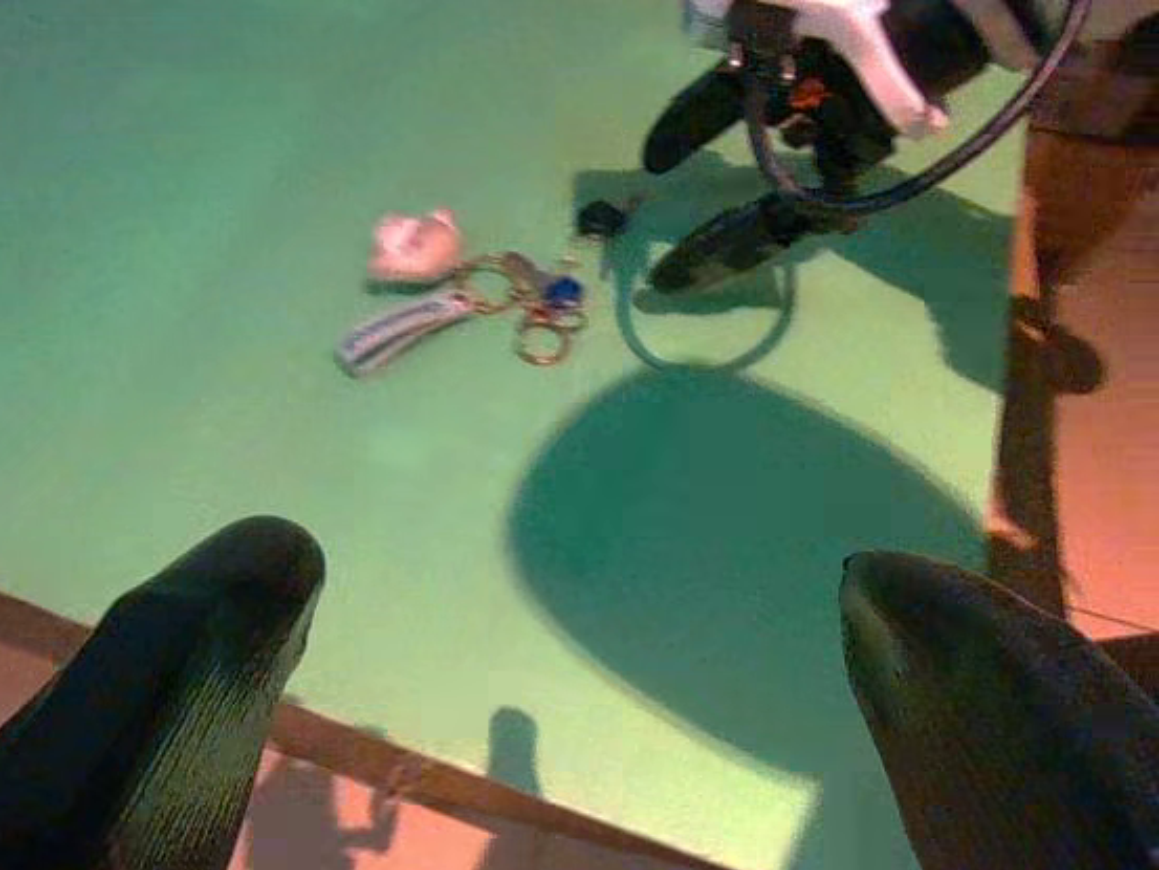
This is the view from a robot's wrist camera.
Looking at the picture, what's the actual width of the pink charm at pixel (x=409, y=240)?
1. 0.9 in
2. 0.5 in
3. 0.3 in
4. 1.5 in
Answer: 4
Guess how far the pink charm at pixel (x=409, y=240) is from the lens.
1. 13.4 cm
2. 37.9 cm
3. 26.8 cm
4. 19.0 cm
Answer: 2
